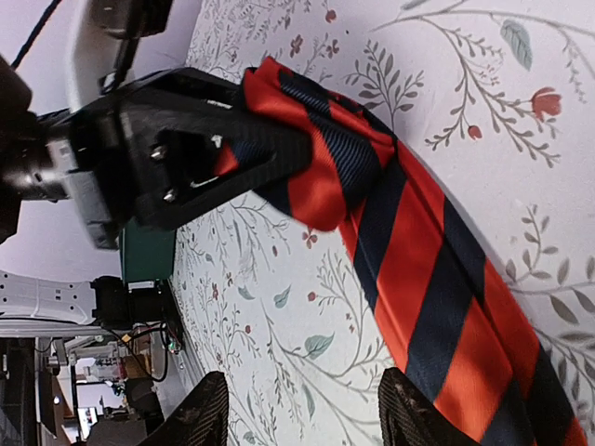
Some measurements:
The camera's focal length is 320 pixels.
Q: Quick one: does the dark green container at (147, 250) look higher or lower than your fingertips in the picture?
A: higher
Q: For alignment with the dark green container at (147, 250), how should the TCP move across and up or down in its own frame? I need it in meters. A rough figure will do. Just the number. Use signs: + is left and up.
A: [+0.23, -0.15]
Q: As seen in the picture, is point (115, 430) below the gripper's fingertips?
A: yes
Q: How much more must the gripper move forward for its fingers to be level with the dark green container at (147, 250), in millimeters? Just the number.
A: 329
